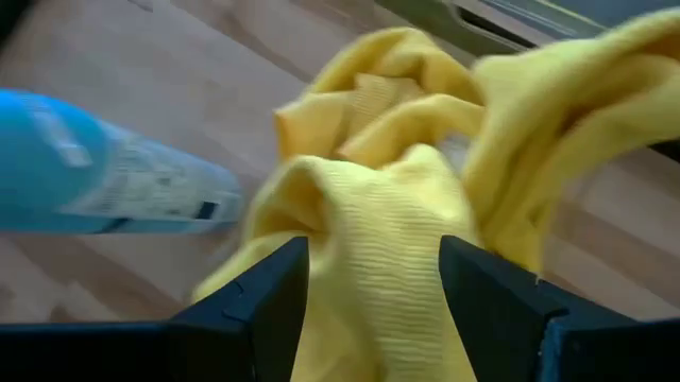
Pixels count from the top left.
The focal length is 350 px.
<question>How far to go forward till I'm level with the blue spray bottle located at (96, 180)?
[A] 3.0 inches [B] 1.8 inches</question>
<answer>B</answer>
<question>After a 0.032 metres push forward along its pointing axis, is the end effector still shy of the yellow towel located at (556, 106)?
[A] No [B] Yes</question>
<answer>B</answer>
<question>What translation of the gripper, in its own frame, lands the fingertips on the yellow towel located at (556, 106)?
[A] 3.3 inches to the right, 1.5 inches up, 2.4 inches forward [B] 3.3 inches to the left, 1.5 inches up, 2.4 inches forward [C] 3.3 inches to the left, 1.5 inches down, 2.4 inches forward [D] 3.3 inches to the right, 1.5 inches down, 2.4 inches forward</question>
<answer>A</answer>
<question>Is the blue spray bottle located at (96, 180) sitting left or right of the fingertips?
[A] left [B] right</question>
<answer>A</answer>
